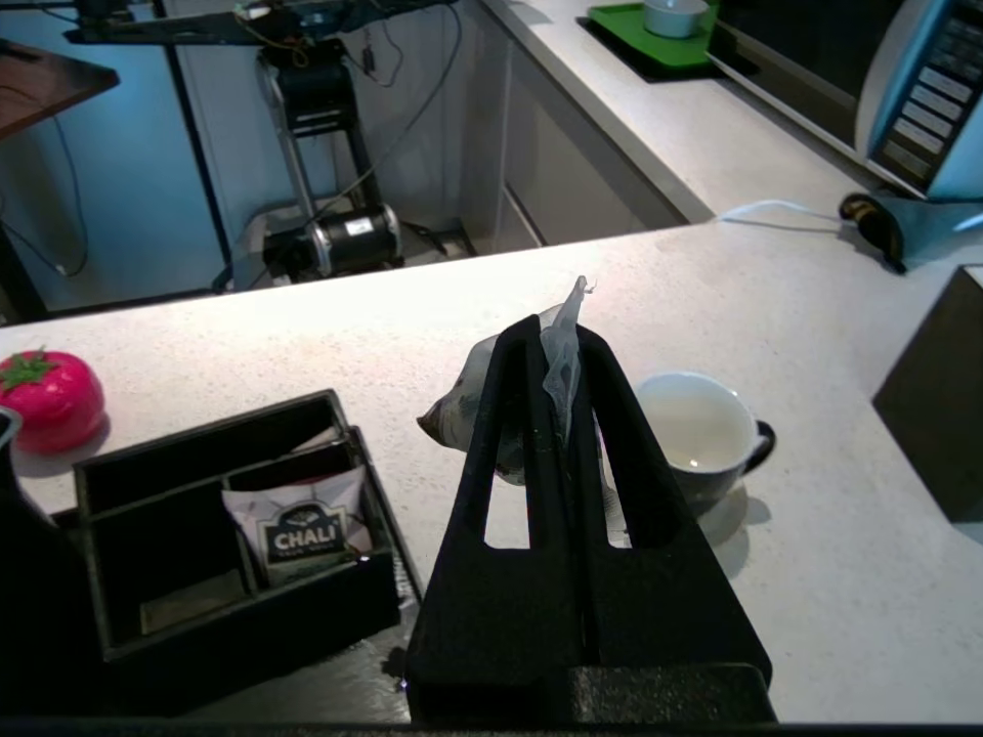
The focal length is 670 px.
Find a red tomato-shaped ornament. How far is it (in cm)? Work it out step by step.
Location: (44, 397)
Edge pixels: (15, 354), (84, 445)
Size in the image = √((84 − 15)² + (445 − 354)²) = 114 px
Actual size ≈ 8.3 cm
Distance = focal length × actual size / size in the image = 670 × 8.3 / 114 = 48.8 cm
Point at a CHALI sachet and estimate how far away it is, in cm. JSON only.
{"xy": [298, 527], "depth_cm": 40.0}
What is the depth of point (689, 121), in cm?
94.8
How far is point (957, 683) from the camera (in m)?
0.416
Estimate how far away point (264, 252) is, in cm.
162.8
